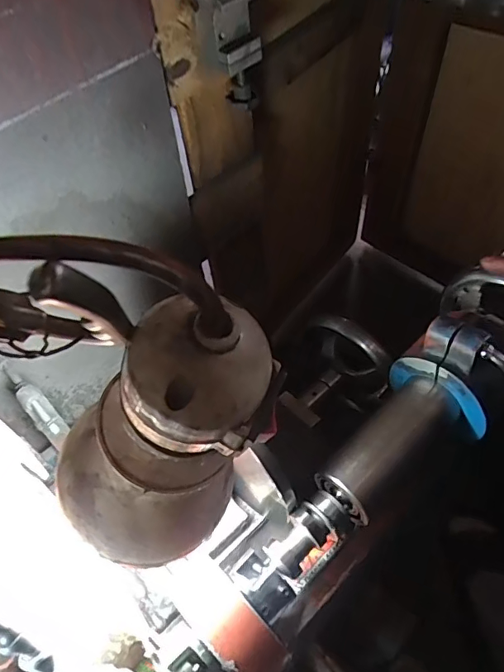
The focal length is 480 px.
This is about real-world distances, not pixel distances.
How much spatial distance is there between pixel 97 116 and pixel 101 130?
0.041ft

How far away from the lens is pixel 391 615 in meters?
0.74

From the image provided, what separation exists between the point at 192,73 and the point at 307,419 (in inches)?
15.31

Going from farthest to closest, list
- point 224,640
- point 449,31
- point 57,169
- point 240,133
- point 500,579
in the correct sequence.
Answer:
point 449,31
point 500,579
point 240,133
point 57,169
point 224,640

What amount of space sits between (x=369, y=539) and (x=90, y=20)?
469 mm

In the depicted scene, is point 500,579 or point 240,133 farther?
point 500,579

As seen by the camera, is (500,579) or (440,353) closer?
(440,353)

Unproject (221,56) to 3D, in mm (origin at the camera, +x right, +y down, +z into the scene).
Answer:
(-31, -282, 500)

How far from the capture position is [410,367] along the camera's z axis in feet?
1.20

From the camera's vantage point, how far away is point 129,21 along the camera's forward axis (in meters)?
0.43

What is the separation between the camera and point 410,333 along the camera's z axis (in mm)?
1442

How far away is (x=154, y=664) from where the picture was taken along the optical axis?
0.870 ft

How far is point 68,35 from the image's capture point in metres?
0.40

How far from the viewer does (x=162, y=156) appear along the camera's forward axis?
52.9 centimetres

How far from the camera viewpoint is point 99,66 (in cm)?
43.3

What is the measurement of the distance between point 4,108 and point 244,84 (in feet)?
0.81

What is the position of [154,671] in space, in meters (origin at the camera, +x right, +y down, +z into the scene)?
(-0.055, 0.190, 0.264)

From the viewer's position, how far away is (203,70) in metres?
0.53

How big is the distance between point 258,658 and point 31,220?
41.1 centimetres

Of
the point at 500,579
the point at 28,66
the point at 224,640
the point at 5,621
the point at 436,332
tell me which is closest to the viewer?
the point at 5,621

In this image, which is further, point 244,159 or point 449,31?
point 449,31

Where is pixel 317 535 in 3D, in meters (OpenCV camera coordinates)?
(0.043, 0.129, 0.308)

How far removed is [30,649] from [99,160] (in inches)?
16.42
